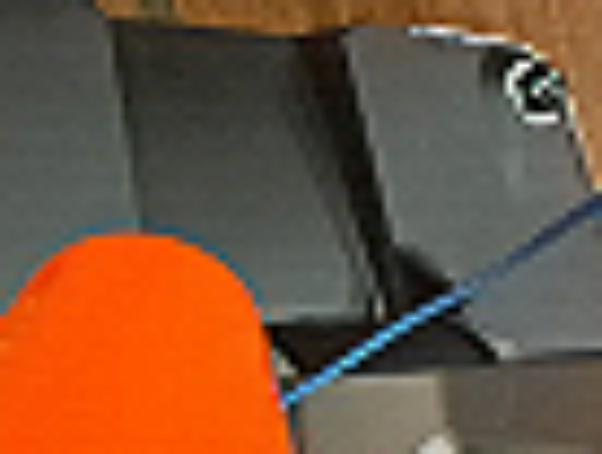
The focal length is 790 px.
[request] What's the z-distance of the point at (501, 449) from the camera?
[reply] About 12.2 inches.
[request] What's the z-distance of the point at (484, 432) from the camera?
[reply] About 12.3 inches.
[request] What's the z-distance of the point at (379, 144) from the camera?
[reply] About 23.9 inches.
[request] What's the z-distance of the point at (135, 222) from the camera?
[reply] About 18.5 inches.
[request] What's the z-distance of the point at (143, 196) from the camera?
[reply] About 19.6 inches.
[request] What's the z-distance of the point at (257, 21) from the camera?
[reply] About 37.1 inches.
